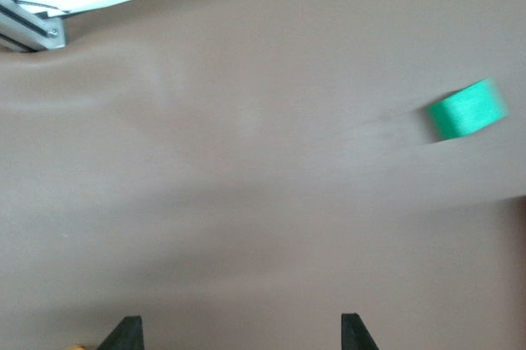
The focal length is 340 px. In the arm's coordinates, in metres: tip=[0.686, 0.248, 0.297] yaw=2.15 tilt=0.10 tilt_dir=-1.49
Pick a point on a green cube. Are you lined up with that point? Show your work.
Green cube: at (476, 106)
Going straight down, the gripper lands at: (272, 225)
Gap right in the picture: about 0.234 m
Gap up in the picture: about 0.144 m
Picture right, in the arm's axes = (cos(yaw), sin(yaw)) = (cos(2.15), sin(2.15)) = (-0.547, 0.837)
Picture up, in the arm's axes = (-sin(yaw), cos(yaw)) = (-0.837, -0.547)
Move = gap right * picture right + gap up * picture up = 0.234 * (-0.547, 0.837) + 0.144 * (-0.837, -0.547) = (-0.249, 0.117) m
New position = tip + move = (0.686, 0.248) + (-0.249, 0.117) = (0.437, 0.365) m
Length of the move = sqrt((-0.249)^2 + 0.117^2) = 0.275 m
Lined up (within 0.02 m)? 0.275 >= 0.02, so no
